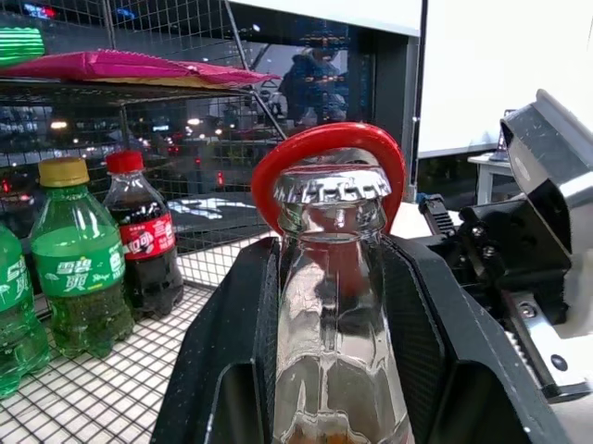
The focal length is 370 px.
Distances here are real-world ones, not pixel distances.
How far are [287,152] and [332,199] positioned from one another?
0.02 m

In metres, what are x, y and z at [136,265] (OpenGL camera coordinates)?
(-0.145, -0.037, -0.332)

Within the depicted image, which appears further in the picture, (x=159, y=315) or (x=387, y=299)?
(x=159, y=315)

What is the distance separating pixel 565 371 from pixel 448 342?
3.57 inches

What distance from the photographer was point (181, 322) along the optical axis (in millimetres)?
358

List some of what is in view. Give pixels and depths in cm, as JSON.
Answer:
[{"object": "cap", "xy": [333, 185], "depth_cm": 8.1}]

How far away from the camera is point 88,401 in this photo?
0.26 metres

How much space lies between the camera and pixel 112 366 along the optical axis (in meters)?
0.29

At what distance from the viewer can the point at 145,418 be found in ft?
0.79

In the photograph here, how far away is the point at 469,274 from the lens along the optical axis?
157 millimetres

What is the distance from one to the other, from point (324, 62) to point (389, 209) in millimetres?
871

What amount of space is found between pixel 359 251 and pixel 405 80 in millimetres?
1052

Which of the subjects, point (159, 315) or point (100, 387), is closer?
point (100, 387)

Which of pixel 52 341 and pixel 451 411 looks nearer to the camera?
pixel 451 411

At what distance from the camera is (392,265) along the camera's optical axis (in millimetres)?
86

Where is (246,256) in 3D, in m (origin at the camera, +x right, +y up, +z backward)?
(-0.012, -0.008, -0.088)

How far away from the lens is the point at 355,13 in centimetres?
82.0

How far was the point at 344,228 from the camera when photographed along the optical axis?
0.277 feet
